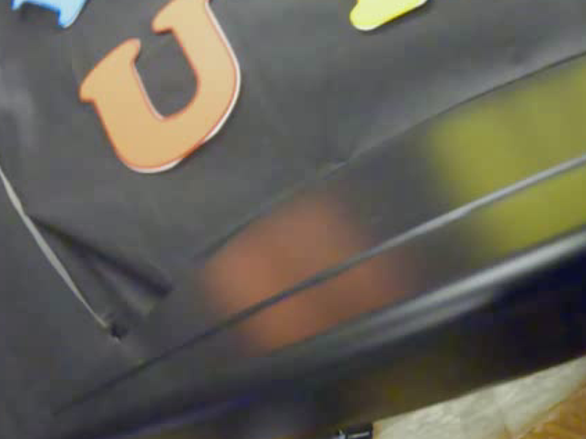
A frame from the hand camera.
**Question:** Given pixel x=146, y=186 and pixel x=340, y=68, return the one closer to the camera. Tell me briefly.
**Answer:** Pixel x=340, y=68 is in front.

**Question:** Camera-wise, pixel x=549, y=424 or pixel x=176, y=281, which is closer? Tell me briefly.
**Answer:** pixel x=549, y=424

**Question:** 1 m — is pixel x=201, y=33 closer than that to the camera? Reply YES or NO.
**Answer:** YES

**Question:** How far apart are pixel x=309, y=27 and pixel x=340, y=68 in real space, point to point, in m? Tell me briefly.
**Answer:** Roughly 0.090 m.

